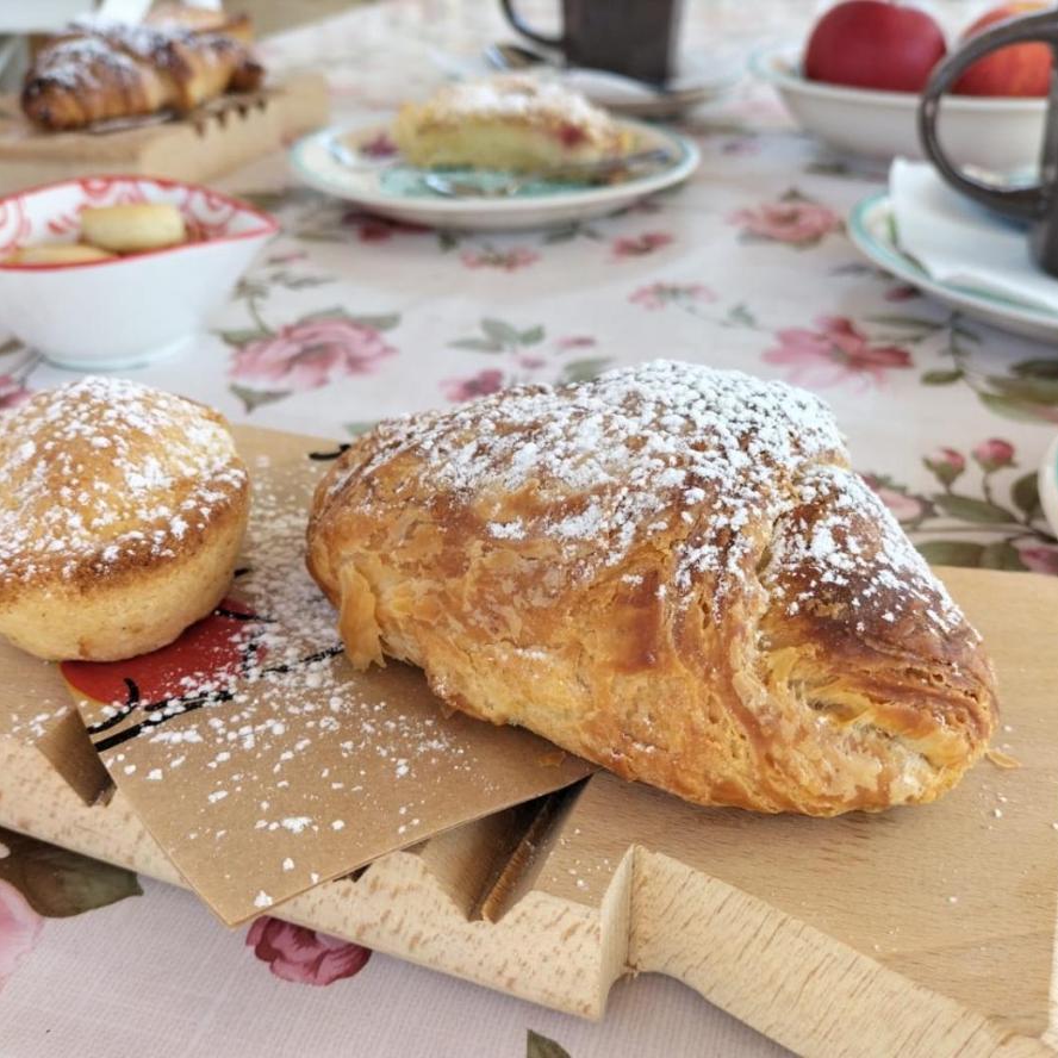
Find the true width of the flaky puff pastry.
To fit around the flaky puff pastry, the fingers should spread 8.0 cm.
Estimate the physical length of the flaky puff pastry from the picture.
Measured end to end, the flaky puff pastry is approximately 13.7 cm.
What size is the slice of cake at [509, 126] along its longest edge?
Measured along its longest side, the slice of cake at [509, 126] is about 10.0 cm.
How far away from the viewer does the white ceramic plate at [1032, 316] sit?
The z-distance from the camera to the white ceramic plate at [1032, 316] is 48.4 cm.
